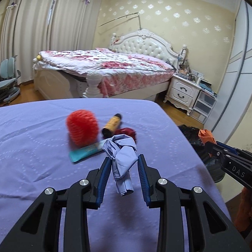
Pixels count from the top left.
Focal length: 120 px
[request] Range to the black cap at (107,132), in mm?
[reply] 229 mm
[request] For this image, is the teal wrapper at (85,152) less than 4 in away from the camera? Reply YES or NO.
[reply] NO
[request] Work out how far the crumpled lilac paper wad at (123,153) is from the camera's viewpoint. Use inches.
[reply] 5.0 in
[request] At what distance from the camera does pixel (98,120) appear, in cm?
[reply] 27.5 cm
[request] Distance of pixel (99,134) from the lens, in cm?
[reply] 24.1 cm
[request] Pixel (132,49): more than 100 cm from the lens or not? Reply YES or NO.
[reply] YES
